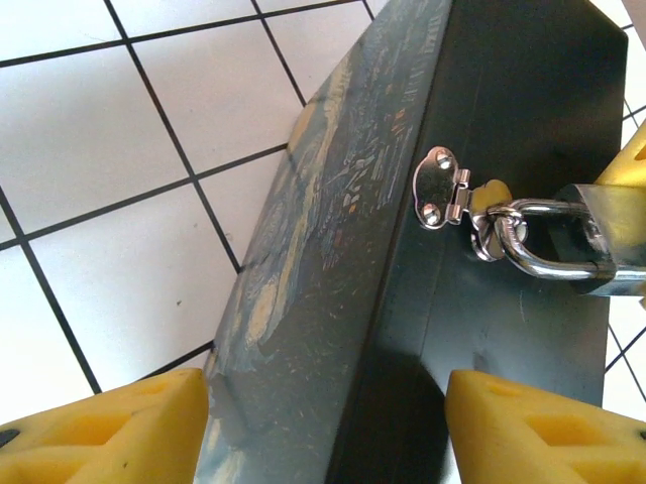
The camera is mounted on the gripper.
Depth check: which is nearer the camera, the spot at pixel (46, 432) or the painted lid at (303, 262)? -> The spot at pixel (46, 432)
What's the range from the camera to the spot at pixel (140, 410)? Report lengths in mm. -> Approx. 71 mm
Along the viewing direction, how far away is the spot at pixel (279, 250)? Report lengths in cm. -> Approx. 18.8 cm
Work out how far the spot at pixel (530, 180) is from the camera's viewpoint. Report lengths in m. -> Approx. 0.120 m
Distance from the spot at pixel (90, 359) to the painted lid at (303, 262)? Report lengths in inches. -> Approx. 5.9 in
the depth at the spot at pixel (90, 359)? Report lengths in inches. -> Approx. 8.6 in
